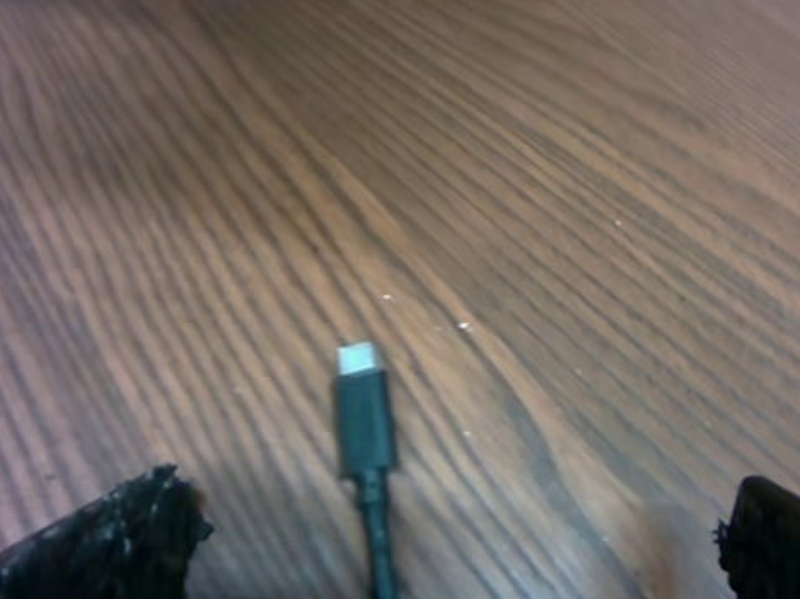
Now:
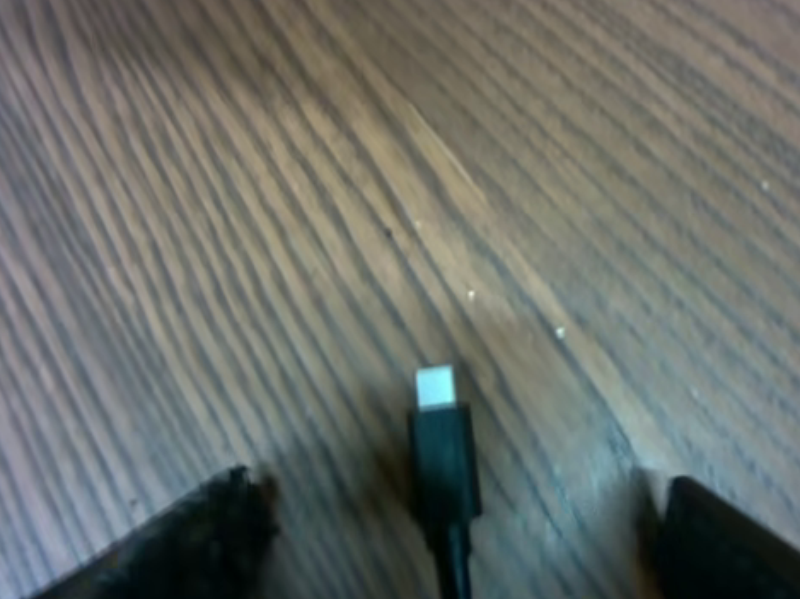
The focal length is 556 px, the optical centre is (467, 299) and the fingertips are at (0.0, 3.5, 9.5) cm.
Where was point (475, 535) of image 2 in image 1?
[396, 493]
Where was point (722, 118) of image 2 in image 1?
[582, 178]
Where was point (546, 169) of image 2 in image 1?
[448, 208]
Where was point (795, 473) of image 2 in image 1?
[664, 432]
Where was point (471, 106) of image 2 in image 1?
[386, 162]
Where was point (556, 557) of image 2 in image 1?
[470, 510]
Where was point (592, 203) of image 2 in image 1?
[486, 232]
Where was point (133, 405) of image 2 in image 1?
[61, 388]
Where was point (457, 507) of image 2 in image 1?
[373, 449]
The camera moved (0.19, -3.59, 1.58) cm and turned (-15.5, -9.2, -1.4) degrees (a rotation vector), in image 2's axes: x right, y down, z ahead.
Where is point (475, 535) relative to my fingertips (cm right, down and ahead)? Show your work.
In image 1: (396, 493)
Lens distortion: small
With the camera's turn undone = (396, 493) rotated by (15.5, 9.2, 1.4) degrees = (485, 334)
Disparity in y = 334 - 535 = -201 px
Pixels from centre = 334 - 299 = 35 px
Depth = (focal length · move down - pixels from centre · move ahead) / disparity = (556 · (-3.59) - 35 · 1.58) / (-201) = (-1996.04 - 55.3) / (-201) = -2051.34 / (-201) = 10.2 cm
Right of the camera = (x - centre x) · depth / focal length = (475 - 467) · 10.2 / 556 = 0.1 cm
Down from the camera = (y - centre y) · depth / focal length = (535 - 299) · 10.2 / 556 = 4.3 cm
Offset = (right, down, depth) - fingertips = (0.1, 4.3, 10.2) - (0.0, 3.5, 9.5) = (0.1, 0.8, 0.7) cm
Between the fingers? maybe
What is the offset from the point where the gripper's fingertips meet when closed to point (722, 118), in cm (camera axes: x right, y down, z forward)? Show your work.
In image 1: (582, 178)
Lens distortion: small
With the camera's turn undone = (582, 178) rotated by (15.5, 9.2, 1.4) degrees = (703, -1)
Disparity in y = -1 - 118 = -119 px
Pixels from centre = -1 - 299 = -300 px
Depth = (focal length · move down - pixels from centre · move ahead) / disparity = (556 · (-3.59) - (-300) · 1.58) / (-119) = (-1996.04 - (-474)) / (-119) = -1522.04 / (-119) = 12.8 cm
Right of the camera = (x - centre x) · depth / focal length = (722 - 467) · 12.8 / 556 = 5.9 cm
Down from the camera = (y - centre y) · depth / focal length = (118 - 299) · 12.8 / 556 = -4.2 cm
Offset = (right, down, depth) - fingertips = (5.9, -4.2, 12.8) - (0.0, 3.5, 9.5) = (5.9, -7.7, 3.3) cm
Between the fingers? no
